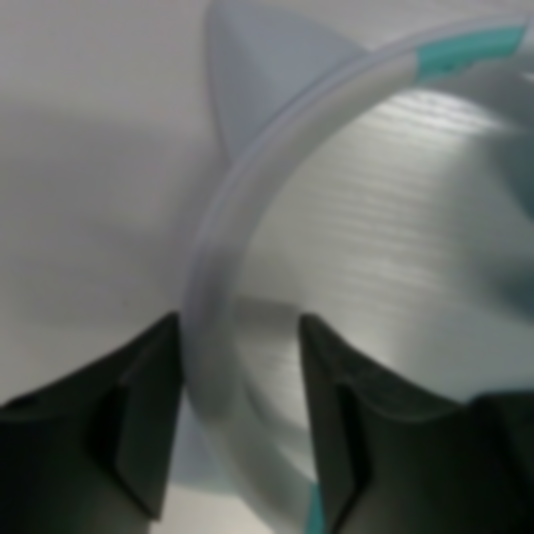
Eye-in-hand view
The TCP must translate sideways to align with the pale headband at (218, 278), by 0.7cm to the left.
